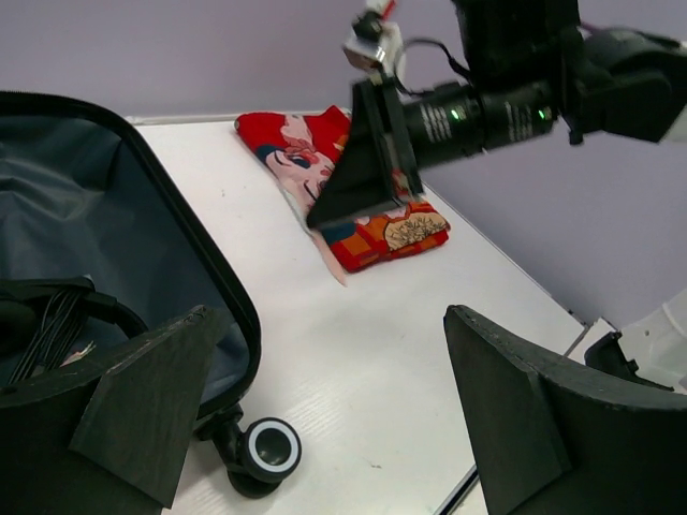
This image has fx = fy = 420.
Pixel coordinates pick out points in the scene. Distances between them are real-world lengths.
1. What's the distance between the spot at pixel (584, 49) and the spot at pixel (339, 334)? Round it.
The spot at pixel (584, 49) and the spot at pixel (339, 334) are 40 centimetres apart.
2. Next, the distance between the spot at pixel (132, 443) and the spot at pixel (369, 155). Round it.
As the crow flies, the spot at pixel (132, 443) to the spot at pixel (369, 155) is 28 centimetres.
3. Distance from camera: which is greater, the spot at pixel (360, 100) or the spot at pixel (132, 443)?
Looking at the spot at pixel (360, 100) and the spot at pixel (132, 443), the one further back is the spot at pixel (360, 100).
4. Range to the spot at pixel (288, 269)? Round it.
The spot at pixel (288, 269) is at a depth of 59 centimetres.
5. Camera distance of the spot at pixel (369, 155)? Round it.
The z-distance from the camera to the spot at pixel (369, 155) is 34 centimetres.
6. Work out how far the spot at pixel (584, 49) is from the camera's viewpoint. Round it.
The distance from the camera to the spot at pixel (584, 49) is 28 centimetres.
